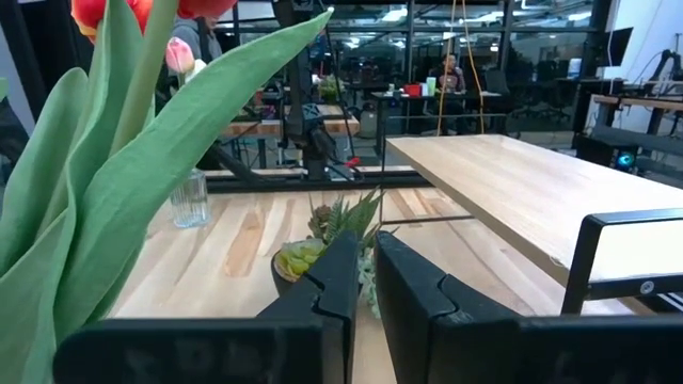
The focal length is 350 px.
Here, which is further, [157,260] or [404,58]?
[404,58]

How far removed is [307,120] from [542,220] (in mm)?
539

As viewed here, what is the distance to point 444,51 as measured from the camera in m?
3.821

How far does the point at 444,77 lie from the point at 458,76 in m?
0.298

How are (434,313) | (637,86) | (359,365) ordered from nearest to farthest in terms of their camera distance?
1. (434,313)
2. (359,365)
3. (637,86)

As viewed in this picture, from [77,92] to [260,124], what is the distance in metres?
1.605

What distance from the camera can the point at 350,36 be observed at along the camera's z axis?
3.944 meters

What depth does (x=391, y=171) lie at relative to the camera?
2.711 feet

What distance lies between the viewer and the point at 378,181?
0.774 metres

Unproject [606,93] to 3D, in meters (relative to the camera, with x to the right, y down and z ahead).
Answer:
(2.583, -0.937, 3.321)

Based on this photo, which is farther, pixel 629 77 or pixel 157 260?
pixel 629 77

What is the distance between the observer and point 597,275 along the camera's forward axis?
0.176 meters

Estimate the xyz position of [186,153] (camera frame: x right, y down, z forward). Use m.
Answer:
(-0.033, -0.008, 0.075)

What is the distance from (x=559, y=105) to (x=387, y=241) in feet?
13.952

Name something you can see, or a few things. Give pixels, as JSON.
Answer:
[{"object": "small glass vase", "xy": [190, 197]}]

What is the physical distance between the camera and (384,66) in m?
3.903

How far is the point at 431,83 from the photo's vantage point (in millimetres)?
3491

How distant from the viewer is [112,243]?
75mm
